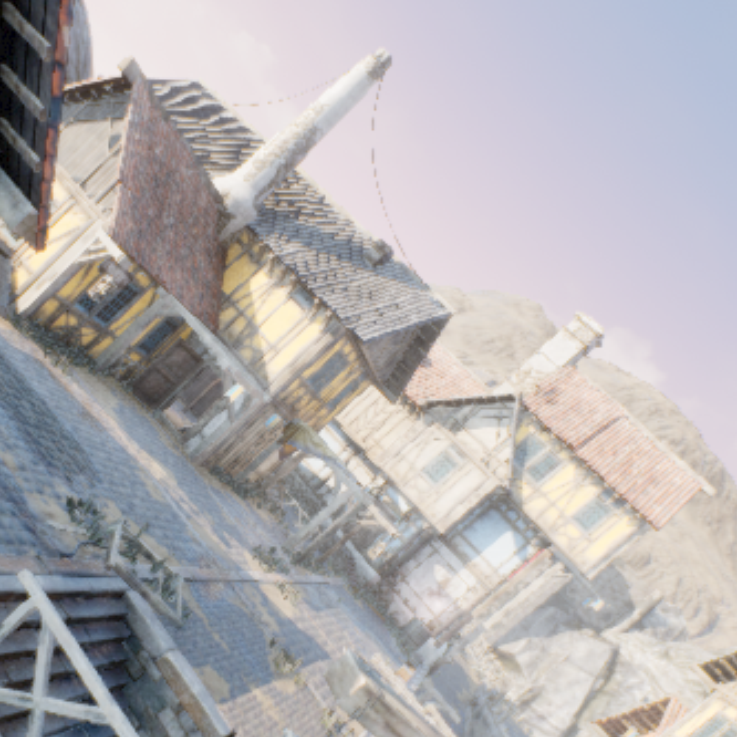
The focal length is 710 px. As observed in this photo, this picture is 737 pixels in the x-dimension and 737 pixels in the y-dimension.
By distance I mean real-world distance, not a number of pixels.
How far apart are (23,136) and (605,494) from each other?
89.3 ft

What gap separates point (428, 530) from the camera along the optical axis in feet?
95.5

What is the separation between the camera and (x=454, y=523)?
28974 millimetres

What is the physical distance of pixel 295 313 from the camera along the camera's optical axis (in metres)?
21.0

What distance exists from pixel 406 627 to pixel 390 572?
253cm

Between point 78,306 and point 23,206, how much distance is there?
11.9 m

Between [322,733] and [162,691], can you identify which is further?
[322,733]

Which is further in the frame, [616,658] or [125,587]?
[616,658]

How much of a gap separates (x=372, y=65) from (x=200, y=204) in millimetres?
6702

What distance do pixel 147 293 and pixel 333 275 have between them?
595cm

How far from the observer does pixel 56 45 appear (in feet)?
14.7

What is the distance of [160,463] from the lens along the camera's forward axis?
1658cm

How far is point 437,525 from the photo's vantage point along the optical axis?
2882 cm

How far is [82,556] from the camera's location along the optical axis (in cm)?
900

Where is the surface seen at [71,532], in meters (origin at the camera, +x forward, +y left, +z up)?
(9.29, 4.19, -2.31)

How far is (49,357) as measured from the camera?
15.3 m

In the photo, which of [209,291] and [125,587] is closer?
[125,587]

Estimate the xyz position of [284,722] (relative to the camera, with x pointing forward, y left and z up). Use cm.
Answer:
(1086, 135, -569)

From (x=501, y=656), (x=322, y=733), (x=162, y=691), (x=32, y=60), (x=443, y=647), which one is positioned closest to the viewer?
(x=32, y=60)

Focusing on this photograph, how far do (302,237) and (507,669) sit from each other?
165 feet

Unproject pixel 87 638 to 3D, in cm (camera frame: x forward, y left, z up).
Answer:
(819, 353, -340)

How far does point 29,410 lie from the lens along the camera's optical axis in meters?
11.5

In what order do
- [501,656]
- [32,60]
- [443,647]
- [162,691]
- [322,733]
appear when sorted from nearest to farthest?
[32,60] → [162,691] → [322,733] → [443,647] → [501,656]
